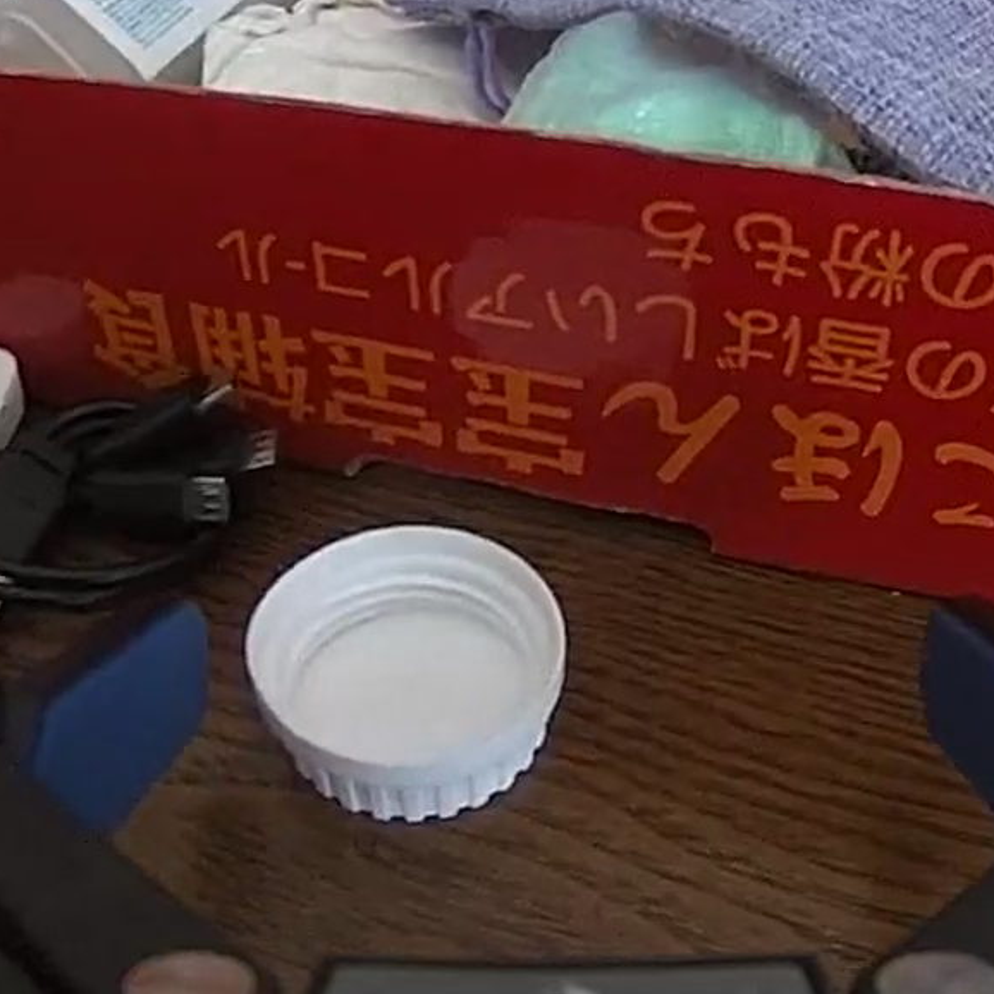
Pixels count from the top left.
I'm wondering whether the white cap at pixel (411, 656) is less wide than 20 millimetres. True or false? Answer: false
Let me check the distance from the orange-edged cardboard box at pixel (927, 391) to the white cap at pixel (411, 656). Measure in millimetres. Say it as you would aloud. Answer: seventy-six millimetres
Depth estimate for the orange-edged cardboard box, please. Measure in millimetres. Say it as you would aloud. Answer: one hundred sixty-two millimetres
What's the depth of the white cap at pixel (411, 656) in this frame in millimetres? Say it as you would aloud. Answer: one hundred sixty-three millimetres
